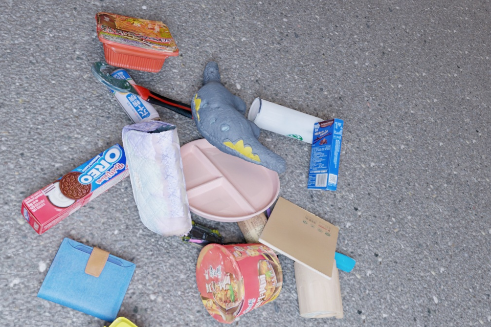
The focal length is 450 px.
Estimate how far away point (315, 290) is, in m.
0.851
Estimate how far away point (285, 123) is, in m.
1.034
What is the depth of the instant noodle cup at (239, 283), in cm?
80.6
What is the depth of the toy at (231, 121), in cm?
95.4
